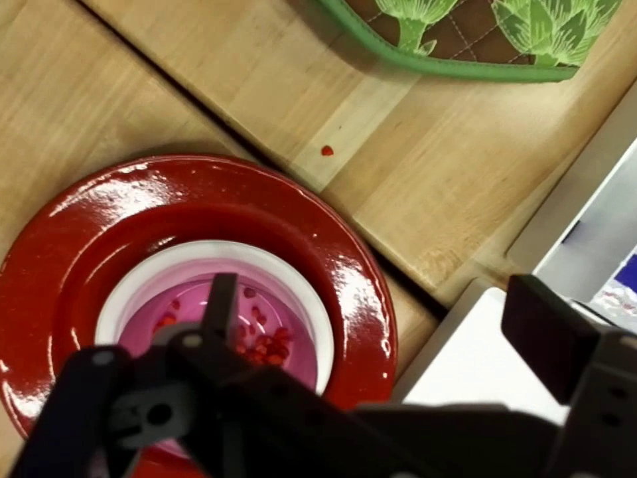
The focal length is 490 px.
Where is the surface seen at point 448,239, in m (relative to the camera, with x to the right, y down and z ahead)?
(0.084, 0.000, 0.323)

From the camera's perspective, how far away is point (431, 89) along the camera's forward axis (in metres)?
0.299

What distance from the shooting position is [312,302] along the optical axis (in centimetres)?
30.9

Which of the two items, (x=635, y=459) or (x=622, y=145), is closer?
(x=635, y=459)

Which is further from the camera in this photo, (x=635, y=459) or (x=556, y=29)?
(x=556, y=29)

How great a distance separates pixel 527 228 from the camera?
320 mm

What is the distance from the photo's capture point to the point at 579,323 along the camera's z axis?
13.1cm

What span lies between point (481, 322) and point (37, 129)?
29.9 centimetres

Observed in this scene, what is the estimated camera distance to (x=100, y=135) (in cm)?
29.1

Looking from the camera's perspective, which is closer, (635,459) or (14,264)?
(635,459)

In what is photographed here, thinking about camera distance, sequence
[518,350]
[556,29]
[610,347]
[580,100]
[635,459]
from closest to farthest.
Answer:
[635,459], [610,347], [518,350], [556,29], [580,100]

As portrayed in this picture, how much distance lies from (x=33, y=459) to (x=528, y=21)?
0.970 feet

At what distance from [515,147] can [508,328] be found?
7.17 inches

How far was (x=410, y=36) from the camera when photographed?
26.5 centimetres

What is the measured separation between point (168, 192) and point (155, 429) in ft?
0.647

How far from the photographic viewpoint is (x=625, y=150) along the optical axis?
0.910 feet

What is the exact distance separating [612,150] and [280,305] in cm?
21.3

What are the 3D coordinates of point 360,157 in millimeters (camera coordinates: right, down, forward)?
(26, -51, 306)

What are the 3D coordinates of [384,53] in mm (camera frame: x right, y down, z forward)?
(35, -101, 267)

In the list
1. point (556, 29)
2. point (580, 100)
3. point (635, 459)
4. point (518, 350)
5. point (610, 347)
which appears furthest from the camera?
point (580, 100)

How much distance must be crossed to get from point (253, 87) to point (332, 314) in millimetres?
149

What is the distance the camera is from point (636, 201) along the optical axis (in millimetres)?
293

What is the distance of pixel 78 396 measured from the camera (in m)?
0.090
